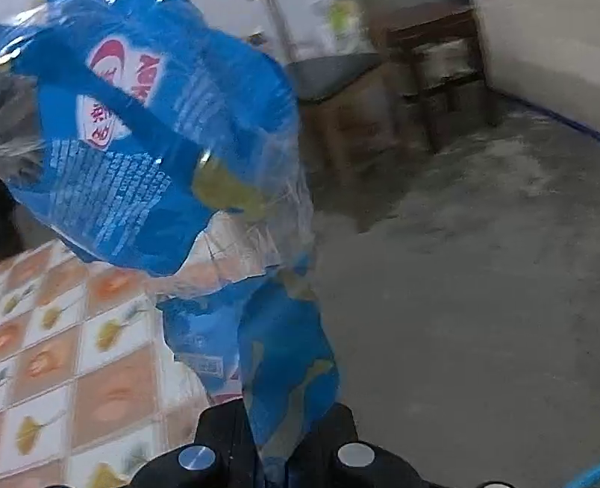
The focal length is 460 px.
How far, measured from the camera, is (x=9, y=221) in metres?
1.377

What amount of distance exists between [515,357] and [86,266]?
0.748m

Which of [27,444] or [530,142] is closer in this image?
[27,444]

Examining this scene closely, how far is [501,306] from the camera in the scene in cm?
89.7

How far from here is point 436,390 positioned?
794mm

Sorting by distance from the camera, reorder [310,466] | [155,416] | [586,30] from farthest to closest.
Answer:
[586,30] → [155,416] → [310,466]

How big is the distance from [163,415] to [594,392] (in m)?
0.718

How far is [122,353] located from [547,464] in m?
0.643

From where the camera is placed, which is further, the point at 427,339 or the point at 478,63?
the point at 478,63

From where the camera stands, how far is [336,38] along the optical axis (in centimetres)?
187.0

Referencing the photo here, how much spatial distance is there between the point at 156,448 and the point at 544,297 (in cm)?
84.6

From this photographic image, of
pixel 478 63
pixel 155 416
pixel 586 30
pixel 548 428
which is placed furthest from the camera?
pixel 478 63

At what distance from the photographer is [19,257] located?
72.0cm

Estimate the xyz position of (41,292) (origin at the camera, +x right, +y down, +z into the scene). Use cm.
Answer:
(-36.1, 6.7, 57.3)

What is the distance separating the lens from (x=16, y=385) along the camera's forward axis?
411 mm

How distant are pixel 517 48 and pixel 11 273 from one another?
1.667 m

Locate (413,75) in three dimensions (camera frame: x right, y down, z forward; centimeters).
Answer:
(34.9, -51.0, 131.0)

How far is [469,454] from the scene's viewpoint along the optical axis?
0.665 m

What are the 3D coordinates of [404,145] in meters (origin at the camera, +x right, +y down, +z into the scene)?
(0.373, -0.350, 1.598)

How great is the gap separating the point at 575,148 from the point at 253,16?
5.307 feet

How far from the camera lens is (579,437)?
60.6cm

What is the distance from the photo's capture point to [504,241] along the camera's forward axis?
1048 millimetres

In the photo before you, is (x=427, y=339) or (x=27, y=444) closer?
(x=27, y=444)
